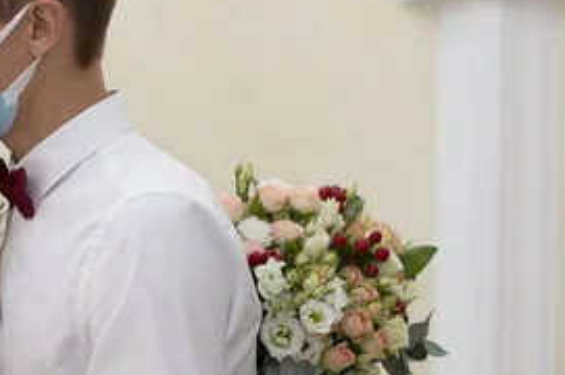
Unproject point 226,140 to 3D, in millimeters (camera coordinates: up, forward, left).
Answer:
(112, 4235, 135)

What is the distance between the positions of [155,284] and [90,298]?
0.10 meters

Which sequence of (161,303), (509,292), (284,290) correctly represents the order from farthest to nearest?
1. (509,292)
2. (284,290)
3. (161,303)

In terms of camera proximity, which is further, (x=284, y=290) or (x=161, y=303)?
(x=284, y=290)

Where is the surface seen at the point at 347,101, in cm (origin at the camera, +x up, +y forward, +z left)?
(20, 420, -15)

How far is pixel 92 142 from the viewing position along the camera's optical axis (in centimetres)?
233

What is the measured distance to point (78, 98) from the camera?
2.36m

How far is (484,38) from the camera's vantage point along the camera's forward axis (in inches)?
160

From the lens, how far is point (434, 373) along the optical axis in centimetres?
413

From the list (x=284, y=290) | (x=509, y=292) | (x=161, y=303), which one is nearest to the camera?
(x=161, y=303)

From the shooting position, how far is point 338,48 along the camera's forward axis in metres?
4.20

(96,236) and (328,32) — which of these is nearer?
(96,236)

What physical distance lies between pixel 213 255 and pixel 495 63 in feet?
6.60

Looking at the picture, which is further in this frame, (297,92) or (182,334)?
(297,92)

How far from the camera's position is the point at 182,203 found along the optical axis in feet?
7.08

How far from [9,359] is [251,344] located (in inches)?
12.9

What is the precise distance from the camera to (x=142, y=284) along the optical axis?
2.09 meters

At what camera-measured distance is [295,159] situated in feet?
13.9

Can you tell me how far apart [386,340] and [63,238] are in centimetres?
71

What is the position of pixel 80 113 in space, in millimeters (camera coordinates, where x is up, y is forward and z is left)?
(99, 2350, 270)

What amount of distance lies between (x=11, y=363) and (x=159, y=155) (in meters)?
0.33

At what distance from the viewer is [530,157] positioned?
4.12 meters

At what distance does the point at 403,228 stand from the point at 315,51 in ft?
1.53
